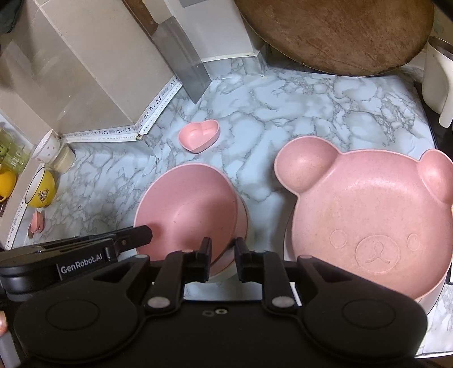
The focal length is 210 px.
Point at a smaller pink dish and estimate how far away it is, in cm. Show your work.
Position in the image: (195, 137)
Opposite edges: (181, 145), (218, 124)
Size in pixels = sqrt((218 - 181)^2 + (145 - 124)^2) = 43 px
True size: about 7.2 cm
Depth = focal length * true size / size in pixels = 210 * 7.2 / 43 = 35.2 cm
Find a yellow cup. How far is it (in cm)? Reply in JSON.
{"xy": [43, 180], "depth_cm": 43.5}
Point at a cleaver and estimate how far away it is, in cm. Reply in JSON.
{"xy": [169, 37], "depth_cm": 31.9}
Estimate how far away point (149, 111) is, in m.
0.354
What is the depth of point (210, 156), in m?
0.333
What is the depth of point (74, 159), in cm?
54.3
